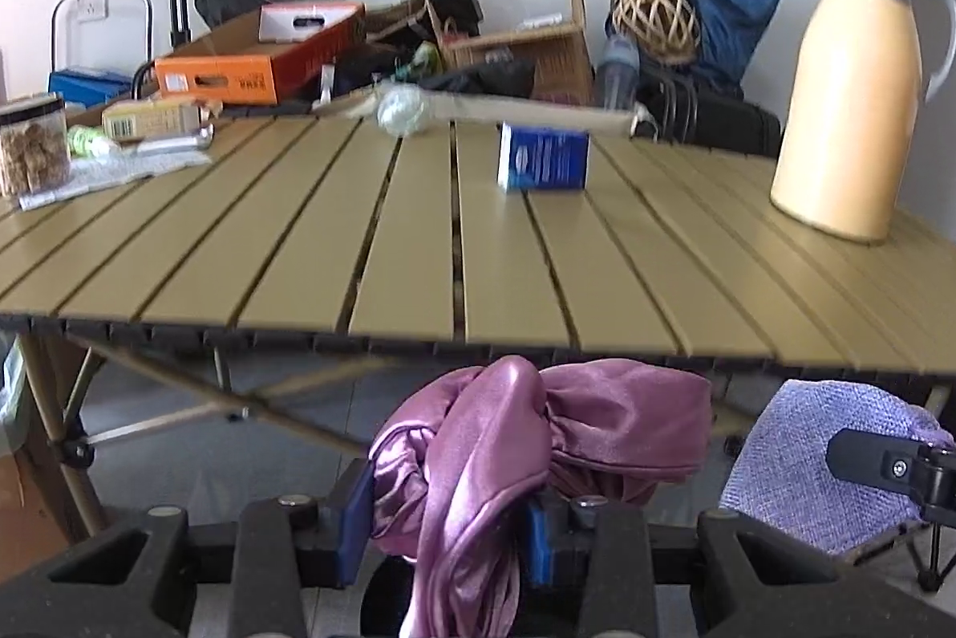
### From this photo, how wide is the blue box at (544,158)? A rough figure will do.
54mm.

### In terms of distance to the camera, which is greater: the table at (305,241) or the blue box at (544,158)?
The blue box.

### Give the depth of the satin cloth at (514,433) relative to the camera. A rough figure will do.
128mm.

